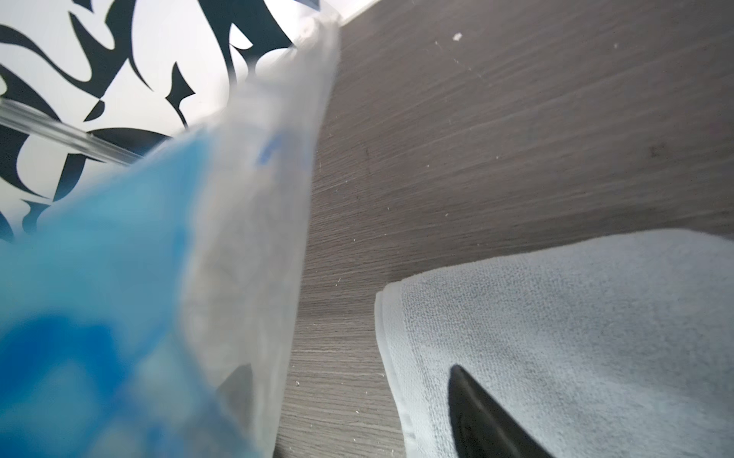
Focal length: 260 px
Q1. Camera distance of the spot at 356,330? [inches] Number only.
A1. 9.2

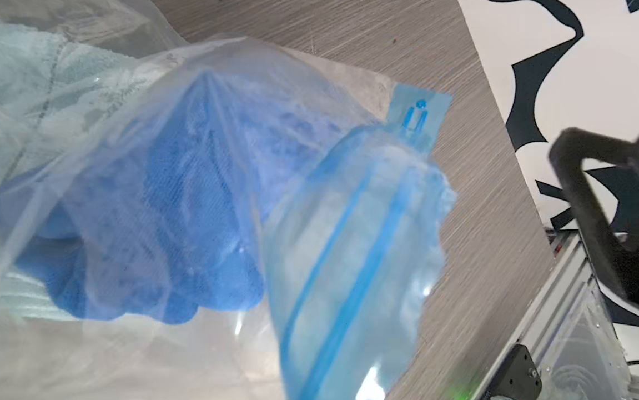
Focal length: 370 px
Q2. Camera distance of the spot at 467,89? [inches] Number only.
A2. 18.9

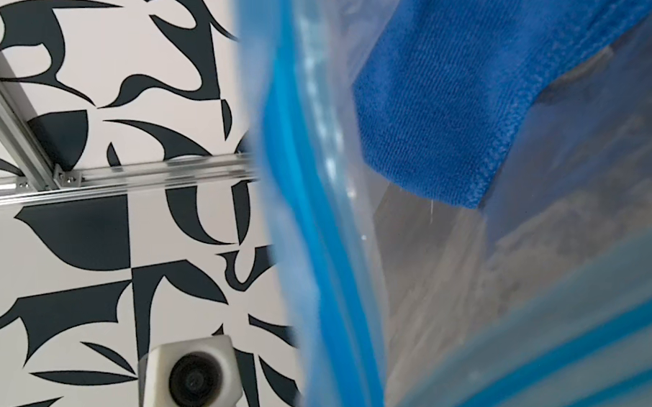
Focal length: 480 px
Q3. Camera distance of the spot at 163,229? [inches] Number only.
A3. 32.7

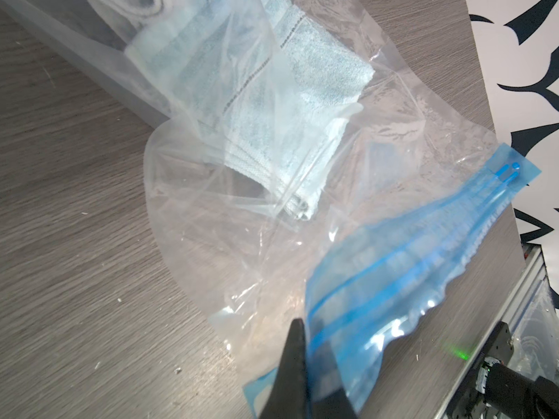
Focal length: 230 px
Q4. Camera distance of the spot at 483,406? [inches] Number only.
A4. 14.2

